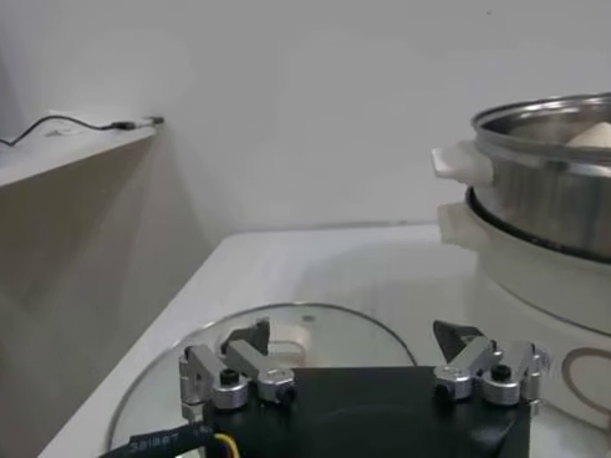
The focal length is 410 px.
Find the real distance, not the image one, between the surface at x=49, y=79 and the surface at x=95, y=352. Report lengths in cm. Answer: About 56.0 cm apart.
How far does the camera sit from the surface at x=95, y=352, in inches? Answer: I'd say 36.0 in.
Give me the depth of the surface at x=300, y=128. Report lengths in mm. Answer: Maybe 678 mm.
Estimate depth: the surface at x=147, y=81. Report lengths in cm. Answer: 68.6 cm.
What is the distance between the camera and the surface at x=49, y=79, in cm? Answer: I'd say 71.0 cm.
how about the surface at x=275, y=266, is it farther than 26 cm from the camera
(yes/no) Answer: Yes.
